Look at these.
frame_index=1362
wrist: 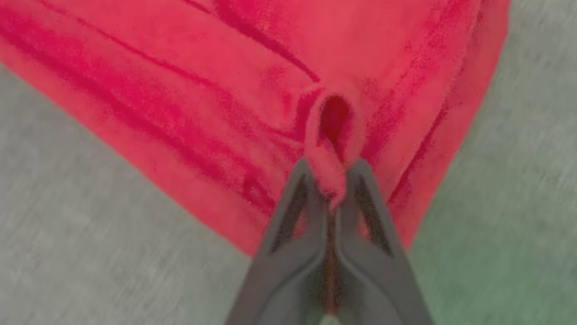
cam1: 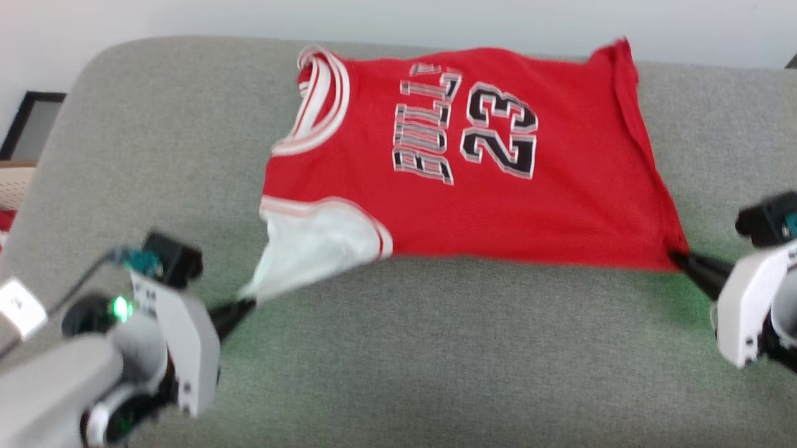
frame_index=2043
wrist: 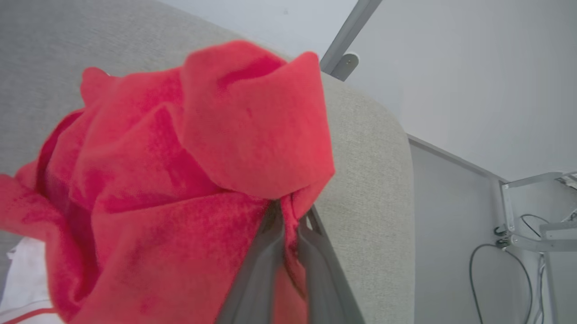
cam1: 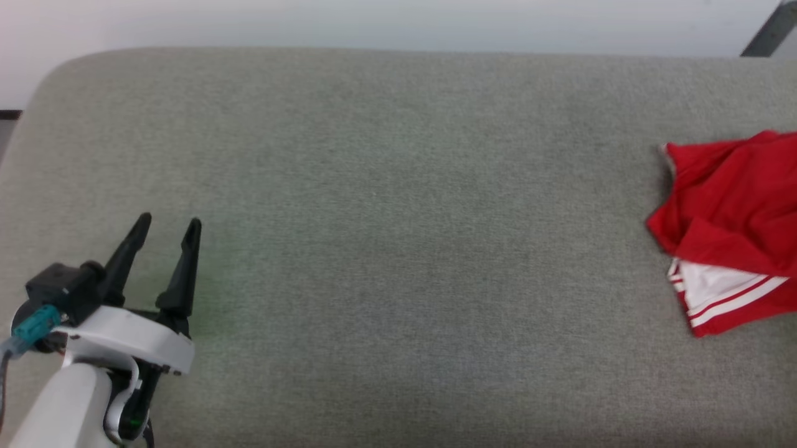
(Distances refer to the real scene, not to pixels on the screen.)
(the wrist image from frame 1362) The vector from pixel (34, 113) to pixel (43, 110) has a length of 0.3 cm.
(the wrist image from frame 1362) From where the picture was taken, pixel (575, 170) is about 14.0 cm away.
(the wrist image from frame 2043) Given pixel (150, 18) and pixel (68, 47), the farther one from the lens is pixel (150, 18).
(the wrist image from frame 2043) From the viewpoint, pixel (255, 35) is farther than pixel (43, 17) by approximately 24.3 cm.
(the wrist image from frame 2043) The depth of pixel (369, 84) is 64.2 cm.
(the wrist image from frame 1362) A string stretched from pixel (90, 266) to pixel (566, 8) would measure 14.7 cm.
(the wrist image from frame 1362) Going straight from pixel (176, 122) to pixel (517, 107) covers 9.0 cm.
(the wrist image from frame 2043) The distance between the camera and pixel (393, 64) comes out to 57.2 cm.
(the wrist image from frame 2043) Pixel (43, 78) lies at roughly 18.5 cm from the camera.
